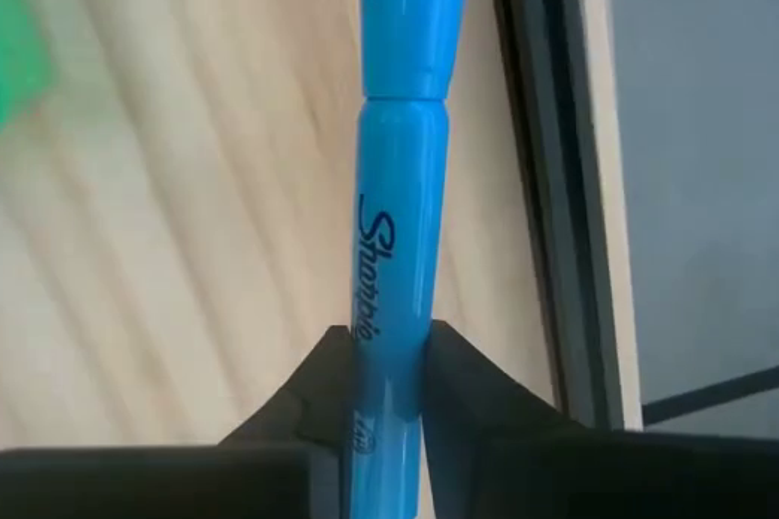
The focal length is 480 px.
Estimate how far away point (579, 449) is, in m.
0.043
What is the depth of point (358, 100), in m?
0.174
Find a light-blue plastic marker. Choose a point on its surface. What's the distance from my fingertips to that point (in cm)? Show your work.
Where the fingertips would meet: at (379, 345), depth: about 10.9 cm
Light-blue plastic marker: at (399, 215), depth: about 8.2 cm
Forward = object depth - fingertip depth = 8.2 - 10.9 = -2.7 cm
Right of the fingertips: about 0.1 cm
Down from the fingertips: about -2.7 cm
Total distance = sqrt(forward^2 + right^2 + down^2) = sqrt((-2.7)^2 + 0.1^2 + (-2.7)^2) = 3.8 cm
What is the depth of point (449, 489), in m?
0.074
